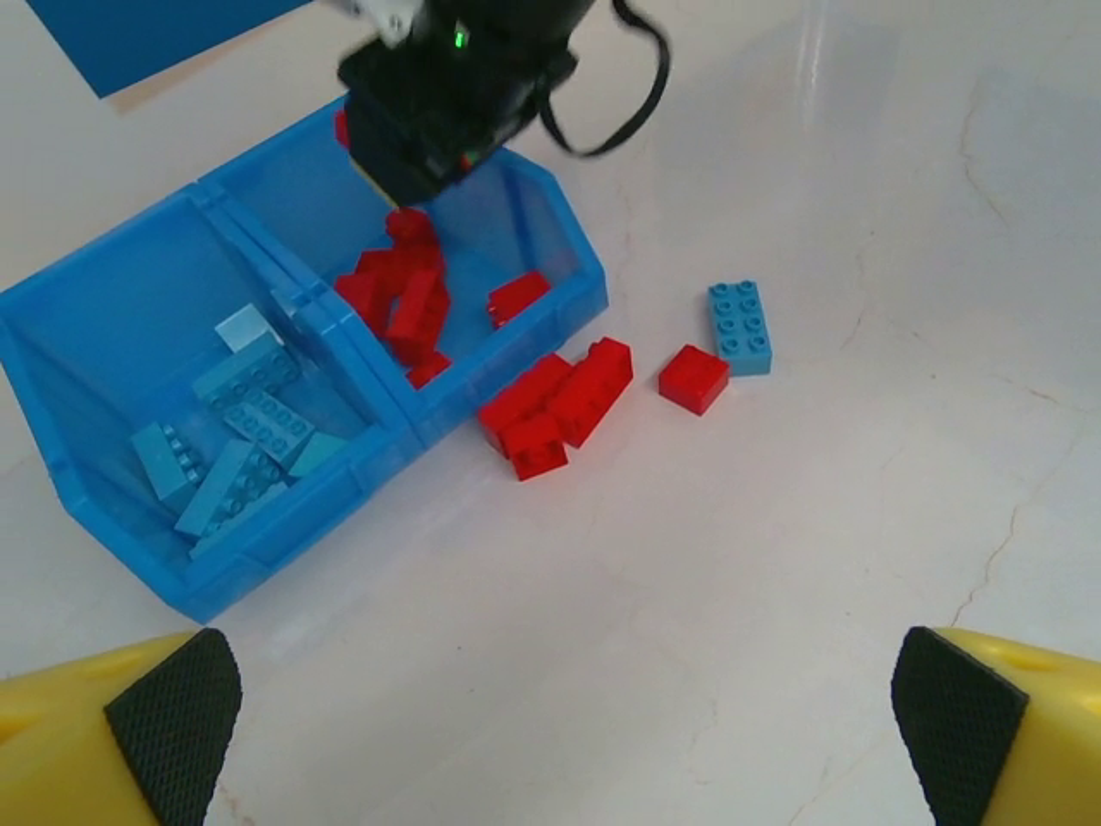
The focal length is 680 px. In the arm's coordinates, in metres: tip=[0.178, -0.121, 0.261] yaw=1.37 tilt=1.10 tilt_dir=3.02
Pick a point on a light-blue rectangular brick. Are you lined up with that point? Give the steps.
Light-blue rectangular brick: at (742, 326)
Where the gripper would land if lowered vertically: below the picture
Gap right in the picture ≈ 0.080 m
Gap up in the picture ≈ 0.267 m
Picture right, in the arm's axes = (cos(yaw), sin(yaw)) = (cos(1.37), sin(1.37)) = (0.199, 0.980)
Picture up, in the arm's axes = (-sin(yaw), cos(yaw)) = (-0.980, 0.199)
Move = gap right × picture right + gap up × picture up = 0.080 × (0.199, 0.980) + 0.267 × (-0.980, 0.199) = (-0.246, 0.132) m
Target = tip + move = (0.178, -0.121) + (-0.246, 0.132) = (-0.068, 0.011) m
Distance to move = √((-0.246)² + 0.132²) = 0.279 m
Lined up (within 0.02 m)? 0.279 ≥ 0.02, so no
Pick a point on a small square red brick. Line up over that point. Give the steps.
Small square red brick: at (692, 377)
Where the gripper would land if lowered vertically: below the picture
Gap right in the picture ≈ 0.045 m
Gap up in the picture ≈ 0.230 m
Picture right, in the arm's axes = (cos(yaw), sin(yaw)) = (cos(1.37), sin(1.37)) = (0.199, 0.980)
Picture up, in the arm's axes = (-sin(yaw), cos(yaw)) = (-0.980, 0.199)
Move = gap right × picture right + gap up × picture up = 0.045 × (0.199, 0.980) + 0.230 × (-0.980, 0.199) = (-0.216, 0.090) m
Target = tip + move = (0.178, -0.121) + (-0.216, 0.090) = (-0.038, -0.031) m
Distance to move = √((-0.216)² + 0.090²) = 0.234 m
Lined up to begin with (within 0.02 m)? 0.234 ≥ 0.02, so no
